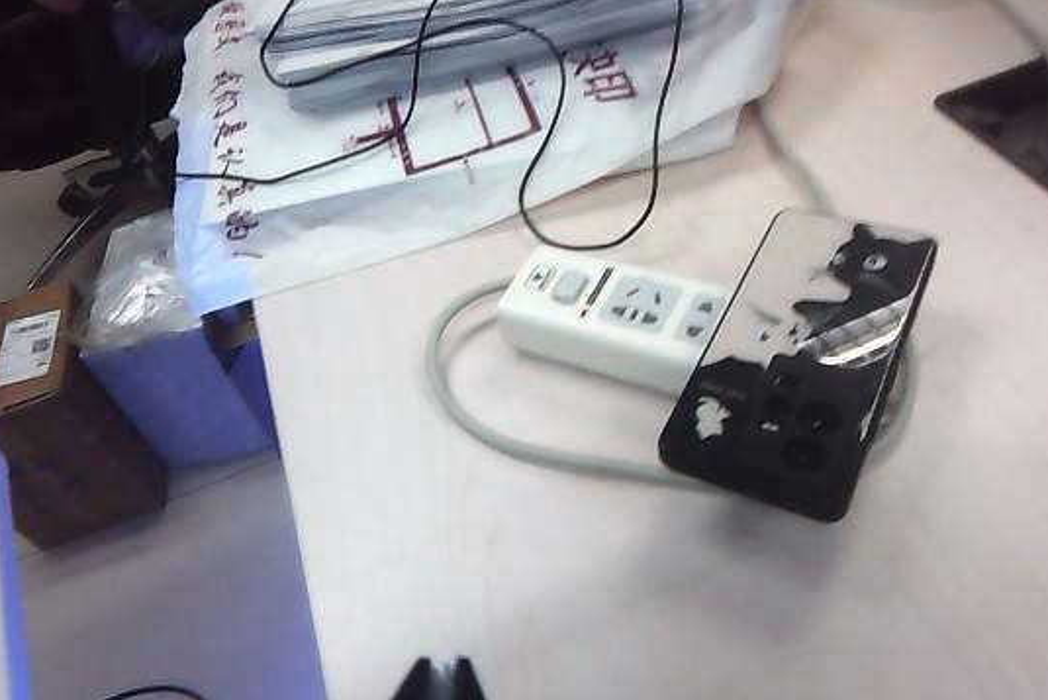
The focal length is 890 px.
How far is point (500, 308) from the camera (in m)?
0.47
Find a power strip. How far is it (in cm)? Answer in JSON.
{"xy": [619, 320], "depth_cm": 45.2}
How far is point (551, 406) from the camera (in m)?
0.47
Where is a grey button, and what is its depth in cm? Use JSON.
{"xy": [572, 285], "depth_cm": 47.4}
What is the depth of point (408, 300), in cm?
54.2
